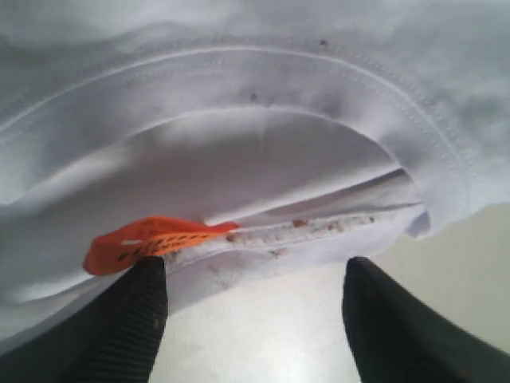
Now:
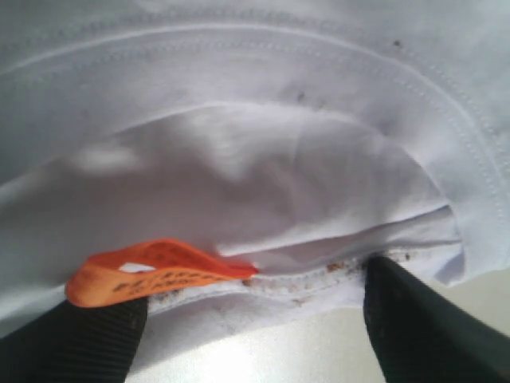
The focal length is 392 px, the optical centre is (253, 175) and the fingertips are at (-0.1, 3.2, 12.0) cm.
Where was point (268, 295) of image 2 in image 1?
[248, 248]
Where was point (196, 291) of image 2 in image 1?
[191, 253]
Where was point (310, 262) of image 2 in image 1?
[279, 217]
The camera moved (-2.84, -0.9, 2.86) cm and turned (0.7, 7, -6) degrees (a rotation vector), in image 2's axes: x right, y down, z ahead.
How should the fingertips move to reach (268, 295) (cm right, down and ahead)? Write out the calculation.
In image 1: (248, 248)
Lens distortion: small
With the camera's turn undone = (248, 248) rotated by (-0.7, -7, 6) degrees = (192, 250)
Shift in x = 192 - 268 = -76 px
Pixels from centre = 192 - 253 = -61 px
Depth = (focal length × move right - pixels from centre × move ahead) / shift = (392 × (-2.84) - (-61) × 2.86) / (-76) = (-1113.28 - (-174.46)) / (-76) = -938.82 / (-76) = 12.4 cm
Right of the camera = (x - centre x) × depth / focal length = (268 - 253) × 12.4 / 392 = 0.5 cm
Down from the camera = (y - centre y) × depth / focal length = (295 - 175) × 12.4 / 392 = 3.8 cm
From the fingertips = (right, down, depth) - fingertips = (0.5, 3.8, 12.4) - (-0.1, 3.2, 12.0) = (0.6, 0.6, 0.4) cm
Would closing now pinch that exact spot? yes
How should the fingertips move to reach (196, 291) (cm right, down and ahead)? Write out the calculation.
In image 1: (191, 253)
Lens distortion: small
With the camera's turn undone = (191, 253) rotated by (-0.7, -7, 6) degrees = (132, 251)
Shift in x = 132 - 196 = -64 px
Pixels from centre = 132 - 253 = -121 px
Depth = (focal length × move right - pixels from centre × move ahead) / shift = (392 × (-2.84) - (-121) × 2.86) / (-64) = (-1113.28 - (-346.06)) / (-64) = -767.22 / (-64) = 12.0 cm
Right of the camera = (x - centre x) × depth / focal length = (196 - 253) × 12.0 / 392 = -1.7 cm
Down from the camera = (y - centre y) × depth / focal length = (291 - 175) × 12.0 / 392 = 3.6 cm
From the fingertips = (right, down, depth) - fingertips = (-1.7, 3.6, 12.0) - (-0.1, 3.2, 12.0) = (-1.6, 0.4, 0.0) cm
Would closing now pinch that exact spot? yes
